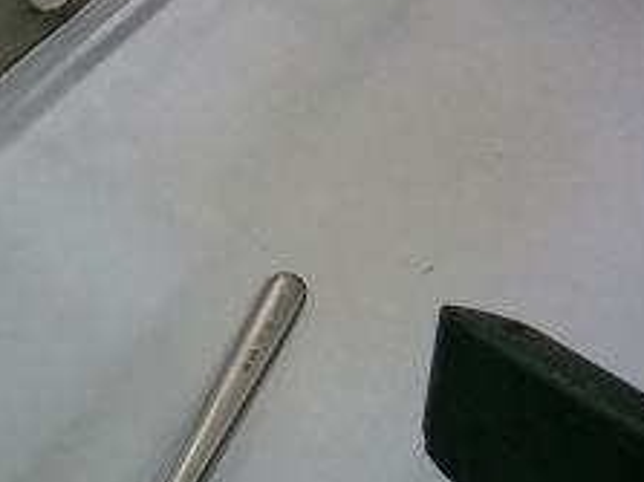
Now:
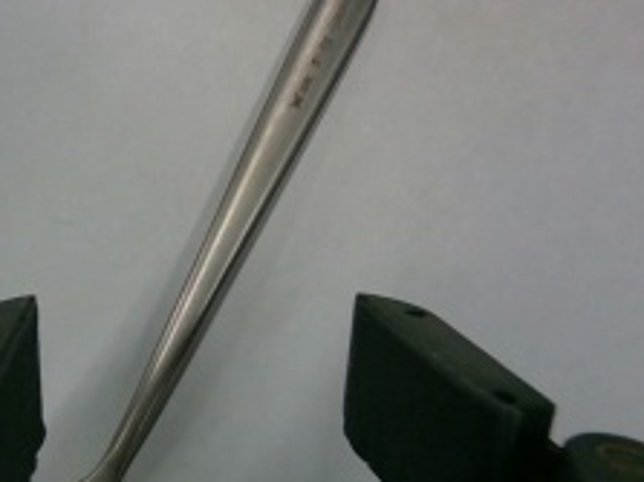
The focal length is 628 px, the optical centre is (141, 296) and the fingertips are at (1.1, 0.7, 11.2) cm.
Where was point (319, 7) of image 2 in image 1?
[263, 300]
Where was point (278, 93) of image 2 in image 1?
[232, 361]
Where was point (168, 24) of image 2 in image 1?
[153, 303]
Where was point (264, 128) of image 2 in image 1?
[221, 386]
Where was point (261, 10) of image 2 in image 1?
[221, 299]
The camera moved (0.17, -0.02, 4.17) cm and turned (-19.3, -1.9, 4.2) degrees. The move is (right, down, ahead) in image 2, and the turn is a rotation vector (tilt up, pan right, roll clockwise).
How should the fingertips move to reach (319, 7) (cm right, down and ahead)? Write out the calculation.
Match in image 1: (263, 300)
Lens distortion: small
Without the rotation = (263, 300) rotated by (19.3, 1.9, -4.2) degrees = (285, 69)
Disparity in y = 69 − 7 = 62 px
Pixels from centre = 69 − 296 = -227 px
Depth = (focal length × move down − pixels from centre × move ahead) / disparity = (628 × (-0.02) − (-227) × 4.17) / 62 = (-12.56 − (-946.59)) / 62 = 934.03 / 62 = 15.1 cm
Right of the camera = (x − centre x) × depth / focal length = (319 − 141) × 15.1 / 628 = 4.3 cm
Down from the camera = (y − centre y) × depth / focal length = (7 − 296) × 15.1 / 628 = -6.9 cm
From the fingertips = (right, down, depth) − fingertips = (4.3, -6.9, 15.1) − (1.1, 0.7, 11.2) = (3.2, -7.6, 3.9) cm
Between the fingers? no
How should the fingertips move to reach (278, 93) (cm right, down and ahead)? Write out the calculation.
Match in image 1: (232, 361)
Lens distortion: small
Without the rotation = (232, 361) rotated by (19.3, 1.9, -4.2) degrees = (253, 138)
Disparity in y = 138 − 93 = 45 px
Pixels from centre = 138 − 296 = -158 px
Depth = (focal length × move down − pixels from centre × move ahead) / disparity = (628 × (-0.02) − (-158) × 4.17) / 45 = (-12.56 − (-658.86)) / 45 = 646.3 / 45 = 14.4 cm
Right of the camera = (x − centre x) × depth / focal length = (278 − 141) × 14.4 / 628 = 3.1 cm
Down from the camera = (y − centre y) × depth / focal length = (93 − 296) × 14.4 / 628 = -4.7 cm
From the fingertips = (right, down, depth) − fingertips = (3.1, -4.7, 14.4) − (1.1, 0.7, 11.2) = (2.0, -5.4, 3.2) cm
Between the fingers? no
